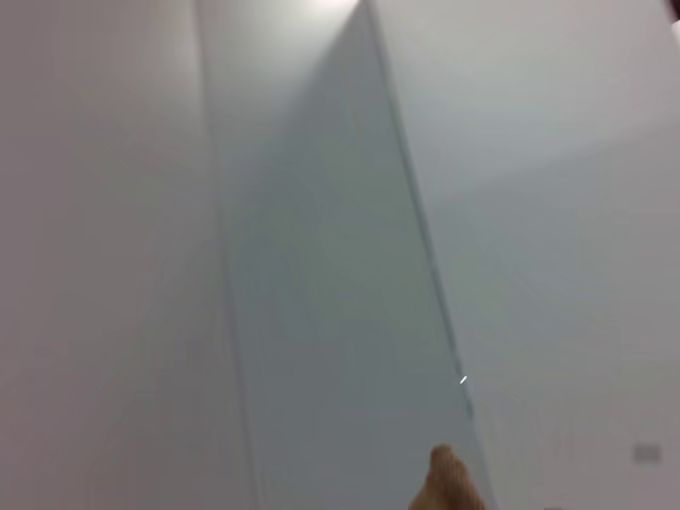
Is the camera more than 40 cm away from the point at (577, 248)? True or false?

True

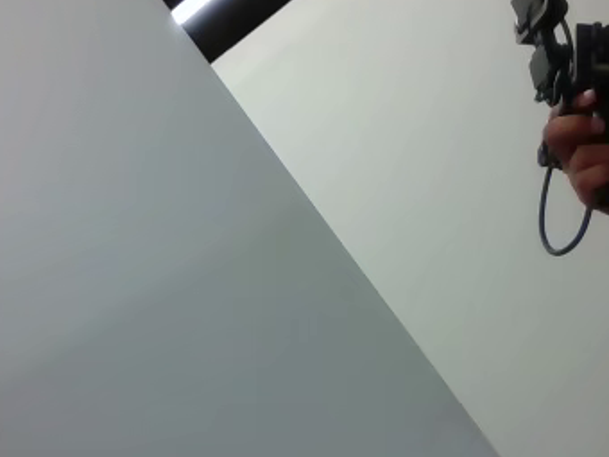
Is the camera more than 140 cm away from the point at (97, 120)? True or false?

False

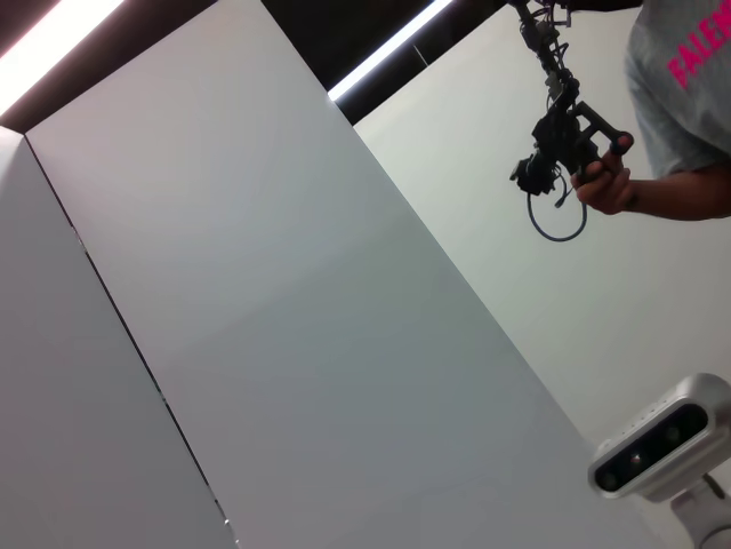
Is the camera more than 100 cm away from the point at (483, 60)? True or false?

True

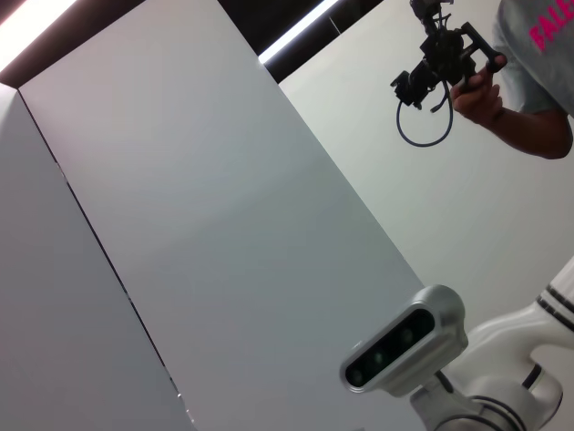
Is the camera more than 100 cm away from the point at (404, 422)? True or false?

False

